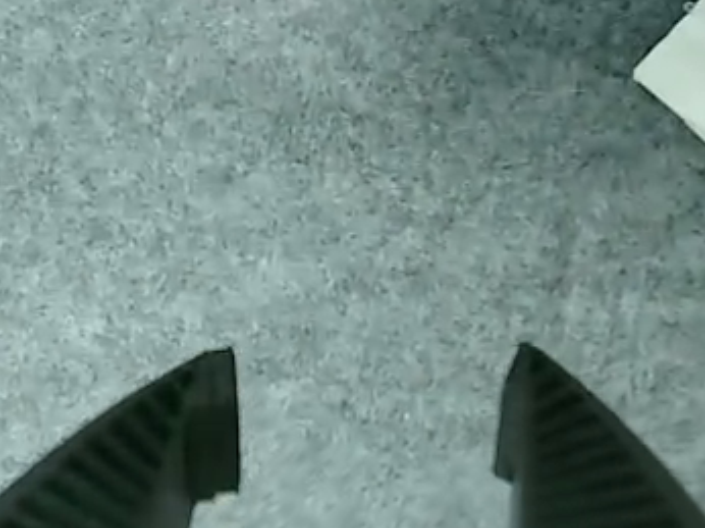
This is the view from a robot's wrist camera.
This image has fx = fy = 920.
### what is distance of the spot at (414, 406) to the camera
The spot at (414, 406) is at a depth of 22.3 cm.

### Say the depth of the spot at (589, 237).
Seen from the camera, the spot at (589, 237) lies at a depth of 21.2 cm.

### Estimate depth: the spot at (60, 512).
In camera coordinates, the spot at (60, 512) has a depth of 9.6 cm.

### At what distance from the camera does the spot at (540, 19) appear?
From the lens, the spot at (540, 19) is about 20.1 cm away.

